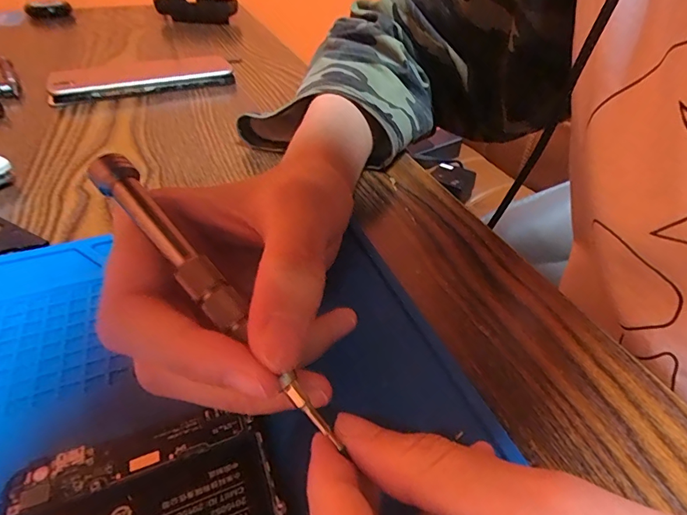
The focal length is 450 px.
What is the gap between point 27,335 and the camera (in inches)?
7.46

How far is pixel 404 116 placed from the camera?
0.30m

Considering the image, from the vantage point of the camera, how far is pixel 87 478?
0.14 meters

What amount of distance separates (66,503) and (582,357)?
7.13 inches

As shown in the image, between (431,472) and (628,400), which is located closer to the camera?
(431,472)

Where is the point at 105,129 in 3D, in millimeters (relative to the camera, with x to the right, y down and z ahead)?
(-180, -98, 357)

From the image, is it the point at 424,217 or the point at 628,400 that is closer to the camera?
the point at 628,400

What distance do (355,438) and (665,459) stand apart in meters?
0.11

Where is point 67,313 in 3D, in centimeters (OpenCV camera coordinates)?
(-11.5, 2.4, 19.9)

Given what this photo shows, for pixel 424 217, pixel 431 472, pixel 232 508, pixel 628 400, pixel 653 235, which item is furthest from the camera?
pixel 424 217

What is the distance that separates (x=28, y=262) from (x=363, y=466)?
201mm

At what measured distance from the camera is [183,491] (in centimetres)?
13.5

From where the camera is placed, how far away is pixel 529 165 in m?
0.26

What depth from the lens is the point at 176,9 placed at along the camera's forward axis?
2.134ft

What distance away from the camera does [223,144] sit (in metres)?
0.33

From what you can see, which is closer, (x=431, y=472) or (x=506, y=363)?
(x=431, y=472)

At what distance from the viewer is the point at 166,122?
0.36m

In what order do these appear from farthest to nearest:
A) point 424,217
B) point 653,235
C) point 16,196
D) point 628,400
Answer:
1. point 16,196
2. point 424,217
3. point 653,235
4. point 628,400

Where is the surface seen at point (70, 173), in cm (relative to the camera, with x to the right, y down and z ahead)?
(-17.3, -5.4, 30.2)

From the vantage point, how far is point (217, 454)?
0.14 metres

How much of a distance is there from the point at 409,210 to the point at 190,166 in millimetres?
150

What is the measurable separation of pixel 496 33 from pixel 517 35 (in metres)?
0.03

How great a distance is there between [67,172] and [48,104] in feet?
0.43
